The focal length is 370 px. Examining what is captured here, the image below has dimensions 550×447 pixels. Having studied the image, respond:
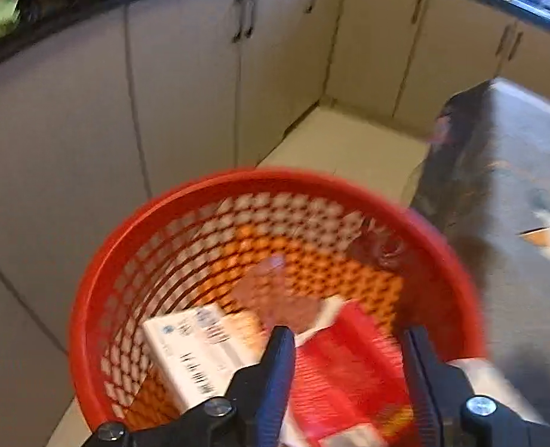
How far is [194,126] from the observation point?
0.896 metres

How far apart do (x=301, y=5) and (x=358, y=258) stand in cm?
114.3

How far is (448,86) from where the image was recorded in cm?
136.4

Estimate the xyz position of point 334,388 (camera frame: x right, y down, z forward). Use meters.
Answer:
(0.029, 0.088, 0.181)

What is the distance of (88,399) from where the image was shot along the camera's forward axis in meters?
0.130

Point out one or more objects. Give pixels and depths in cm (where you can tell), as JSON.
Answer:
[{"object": "white box", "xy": [196, 352], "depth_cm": 19.7}, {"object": "red carton", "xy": [345, 381], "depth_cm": 18.1}, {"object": "dark box", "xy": [460, 155]}, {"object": "red mesh basket", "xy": [291, 178]}]

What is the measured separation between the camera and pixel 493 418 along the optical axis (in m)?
0.061

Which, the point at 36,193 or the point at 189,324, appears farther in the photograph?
the point at 36,193

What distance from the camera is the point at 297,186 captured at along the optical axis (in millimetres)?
237

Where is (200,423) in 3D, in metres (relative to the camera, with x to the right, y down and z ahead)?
(-0.019, 0.045, 0.074)

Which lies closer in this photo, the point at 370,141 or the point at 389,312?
the point at 389,312

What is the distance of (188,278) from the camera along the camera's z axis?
0.797ft

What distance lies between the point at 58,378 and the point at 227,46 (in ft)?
2.907

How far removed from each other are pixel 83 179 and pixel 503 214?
656 millimetres

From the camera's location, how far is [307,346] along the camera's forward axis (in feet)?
0.650

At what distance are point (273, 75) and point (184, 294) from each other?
1.063 m

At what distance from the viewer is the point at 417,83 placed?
56.29 inches
